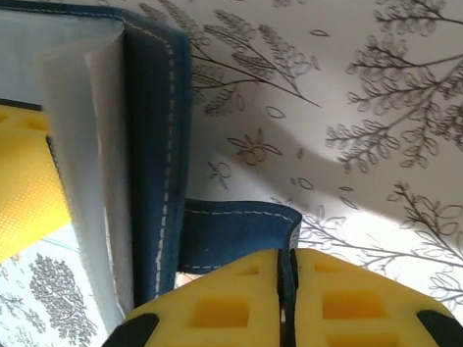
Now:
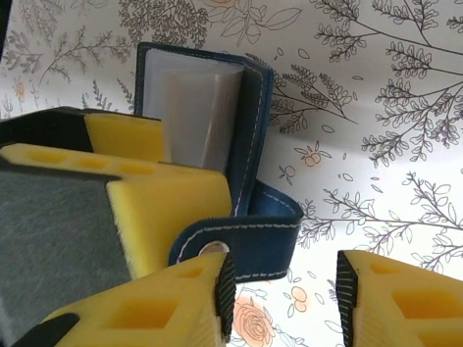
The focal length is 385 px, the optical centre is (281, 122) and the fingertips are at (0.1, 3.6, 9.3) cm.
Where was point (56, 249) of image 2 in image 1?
out of view
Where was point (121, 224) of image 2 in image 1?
out of view
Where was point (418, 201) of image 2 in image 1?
[411, 225]
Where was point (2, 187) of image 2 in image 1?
out of view
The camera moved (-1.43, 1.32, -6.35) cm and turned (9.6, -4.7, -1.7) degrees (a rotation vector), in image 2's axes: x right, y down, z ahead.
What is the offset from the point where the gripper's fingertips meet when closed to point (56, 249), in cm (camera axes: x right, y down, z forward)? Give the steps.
Match in image 1: out of view, so can't triangulate
Estimated depth ~ 9.2 cm
Right of the camera = (x - centre x) * depth / focal length = (56 - 281) * 9.2 / 385 = -5.4 cm
Down from the camera = (y - centre y) * depth / focal length = (249 - 122) * 9.2 / 385 = 3.0 cm
From the fingertips = (right, down, depth) - fingertips = (-5.4, 3.0, 9.2) - (0.1, 3.6, 9.3) = (-5.5, -0.6, -0.1) cm
Would closing now pinch that exact spot? no
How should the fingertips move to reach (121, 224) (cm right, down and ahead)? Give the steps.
Match in image 1: out of view, so can't triangulate
Estimated depth ~ 9.5 cm
Right of the camera = (x - centre x) * depth / focal length = (121 - 281) * 9.5 / 385 = -3.9 cm
Down from the camera = (y - centre y) * depth / focal length = (224 - 122) * 9.5 / 385 = 2.5 cm
From the fingertips = (right, down, depth) - fingertips = (-3.9, 2.5, 9.5) - (0.1, 3.6, 9.3) = (-4.0, -1.1, 0.2) cm
Would closing now pinch that exact spot? maybe
